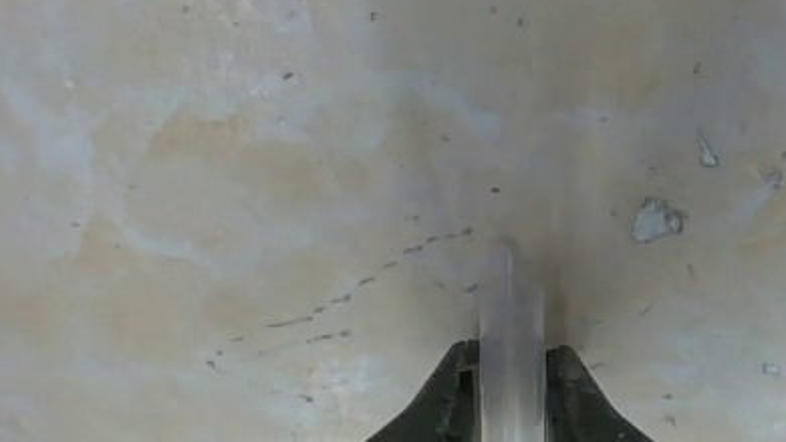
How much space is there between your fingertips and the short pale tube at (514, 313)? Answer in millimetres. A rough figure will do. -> Around 10 millimetres to the short pale tube at (514, 313).
